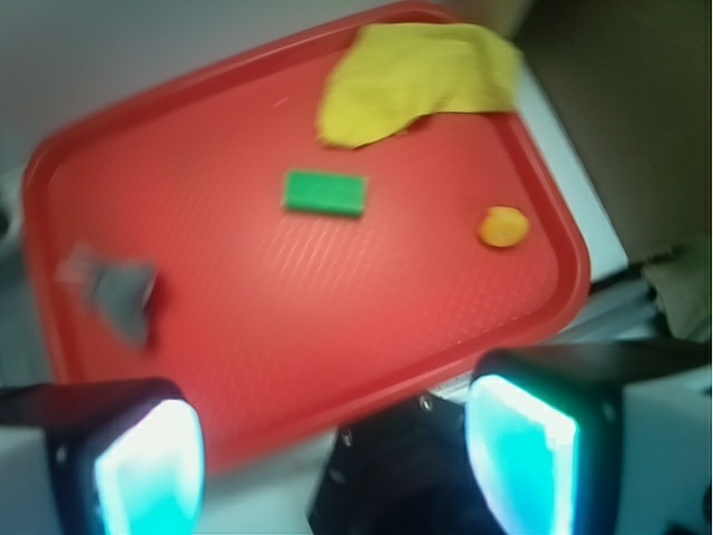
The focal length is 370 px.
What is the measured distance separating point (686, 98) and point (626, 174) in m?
0.07

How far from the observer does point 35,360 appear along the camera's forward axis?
0.951 feet

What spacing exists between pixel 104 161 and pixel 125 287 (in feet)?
0.45

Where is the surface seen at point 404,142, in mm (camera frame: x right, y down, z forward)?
(56, -110, 307)

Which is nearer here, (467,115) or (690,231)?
(690,231)

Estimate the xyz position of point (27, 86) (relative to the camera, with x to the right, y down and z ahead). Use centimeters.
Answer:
(-25.5, -15.3, 27.1)

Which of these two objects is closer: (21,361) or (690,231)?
(690,231)

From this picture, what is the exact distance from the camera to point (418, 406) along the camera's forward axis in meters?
0.26

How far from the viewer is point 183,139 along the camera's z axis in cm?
31.4

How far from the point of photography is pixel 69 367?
10.88 inches

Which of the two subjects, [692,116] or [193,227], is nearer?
[692,116]

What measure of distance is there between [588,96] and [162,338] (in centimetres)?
38.7

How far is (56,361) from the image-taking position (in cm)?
27.5

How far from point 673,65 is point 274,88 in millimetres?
293

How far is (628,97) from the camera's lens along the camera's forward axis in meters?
0.24

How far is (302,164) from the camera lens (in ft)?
1.01

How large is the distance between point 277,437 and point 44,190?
0.30 meters

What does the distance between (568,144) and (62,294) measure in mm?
452

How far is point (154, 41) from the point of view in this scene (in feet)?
0.94

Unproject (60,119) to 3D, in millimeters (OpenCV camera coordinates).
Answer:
(-247, -136, 306)

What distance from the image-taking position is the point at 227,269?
0.961 ft
